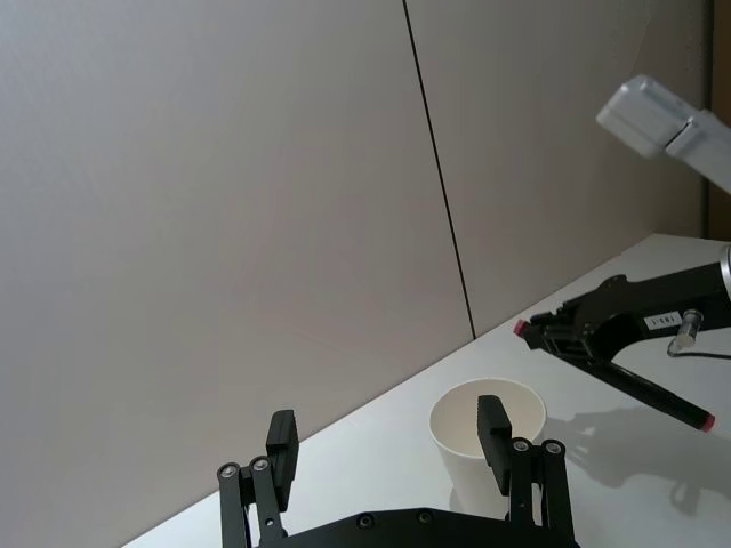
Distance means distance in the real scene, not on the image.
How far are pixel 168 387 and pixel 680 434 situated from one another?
0.55 meters

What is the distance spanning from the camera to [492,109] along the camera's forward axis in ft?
2.09

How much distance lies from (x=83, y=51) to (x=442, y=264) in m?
0.49

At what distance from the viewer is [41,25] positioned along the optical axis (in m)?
0.38

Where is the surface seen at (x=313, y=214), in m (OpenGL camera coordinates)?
(-0.061, 0.075, -0.543)

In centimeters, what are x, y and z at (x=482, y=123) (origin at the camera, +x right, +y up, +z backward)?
(16.7, 21.6, -63.5)

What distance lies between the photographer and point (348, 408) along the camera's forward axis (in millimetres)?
641

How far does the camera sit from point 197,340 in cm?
51.2

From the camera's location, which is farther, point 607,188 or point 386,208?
point 607,188

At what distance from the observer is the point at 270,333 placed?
0.55 m

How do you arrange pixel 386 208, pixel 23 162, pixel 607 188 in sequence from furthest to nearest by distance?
pixel 607 188 > pixel 386 208 > pixel 23 162

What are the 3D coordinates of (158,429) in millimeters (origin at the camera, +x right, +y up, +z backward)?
(-238, -178, -515)

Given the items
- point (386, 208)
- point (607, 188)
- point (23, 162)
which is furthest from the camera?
point (607, 188)

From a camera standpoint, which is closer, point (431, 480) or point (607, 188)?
point (431, 480)

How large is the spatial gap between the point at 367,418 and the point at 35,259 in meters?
0.39

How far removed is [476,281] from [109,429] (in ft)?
1.74

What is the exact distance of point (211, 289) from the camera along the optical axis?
50.6cm

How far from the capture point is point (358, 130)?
54.4 cm

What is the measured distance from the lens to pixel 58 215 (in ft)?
1.37

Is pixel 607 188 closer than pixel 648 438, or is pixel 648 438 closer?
pixel 648 438

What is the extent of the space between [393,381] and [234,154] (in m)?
0.39

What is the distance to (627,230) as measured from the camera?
0.87m

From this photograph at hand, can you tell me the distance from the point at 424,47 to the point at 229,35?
0.795 feet
